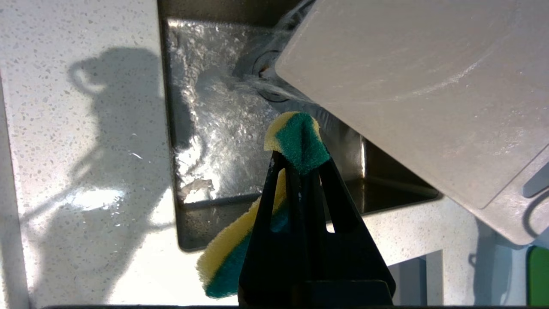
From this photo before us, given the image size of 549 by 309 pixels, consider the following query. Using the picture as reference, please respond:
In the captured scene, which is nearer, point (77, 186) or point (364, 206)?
point (77, 186)

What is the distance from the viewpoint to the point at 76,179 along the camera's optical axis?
323 mm

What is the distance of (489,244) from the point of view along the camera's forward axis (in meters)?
0.53

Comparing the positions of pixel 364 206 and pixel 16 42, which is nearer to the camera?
pixel 16 42

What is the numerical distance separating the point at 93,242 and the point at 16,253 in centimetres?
6.7

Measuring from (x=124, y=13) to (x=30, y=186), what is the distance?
0.23m

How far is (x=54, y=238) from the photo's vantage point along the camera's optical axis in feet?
1.03

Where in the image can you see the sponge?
(296, 139)

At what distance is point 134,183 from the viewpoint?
348 mm

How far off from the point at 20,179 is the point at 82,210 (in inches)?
2.65

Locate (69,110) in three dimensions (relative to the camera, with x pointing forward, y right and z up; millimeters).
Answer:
(318, -231, 58)

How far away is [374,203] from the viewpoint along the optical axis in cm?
47.1

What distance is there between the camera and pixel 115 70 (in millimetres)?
336

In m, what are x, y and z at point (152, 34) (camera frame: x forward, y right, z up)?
(0.352, -0.150, 0.160)

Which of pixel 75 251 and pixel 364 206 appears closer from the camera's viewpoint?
pixel 75 251

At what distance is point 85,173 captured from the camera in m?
0.33

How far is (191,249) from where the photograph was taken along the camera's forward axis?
1.244 feet
